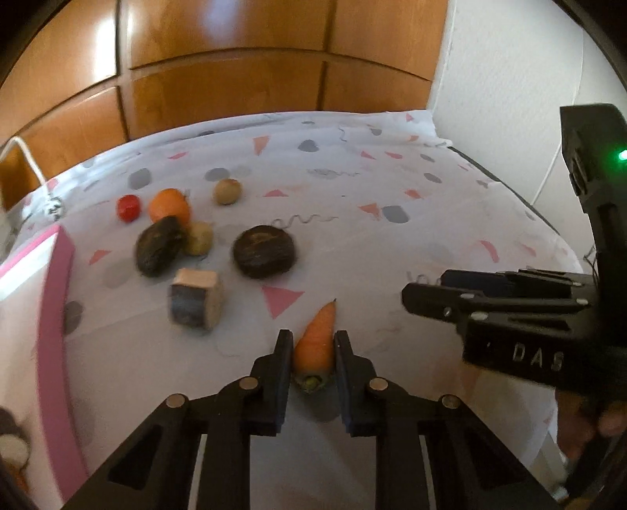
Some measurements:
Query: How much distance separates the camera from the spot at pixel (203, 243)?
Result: roughly 15.7 cm
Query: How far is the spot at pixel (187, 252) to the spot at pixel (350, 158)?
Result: roughly 25.9 cm
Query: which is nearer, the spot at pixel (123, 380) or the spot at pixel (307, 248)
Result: the spot at pixel (123, 380)
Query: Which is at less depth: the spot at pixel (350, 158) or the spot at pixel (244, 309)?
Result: the spot at pixel (244, 309)
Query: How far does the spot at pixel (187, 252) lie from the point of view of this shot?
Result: roughly 15.8 cm
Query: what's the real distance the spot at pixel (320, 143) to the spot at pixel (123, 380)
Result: roughly 35.8 cm
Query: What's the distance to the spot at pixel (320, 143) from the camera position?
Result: roughly 32.0 cm
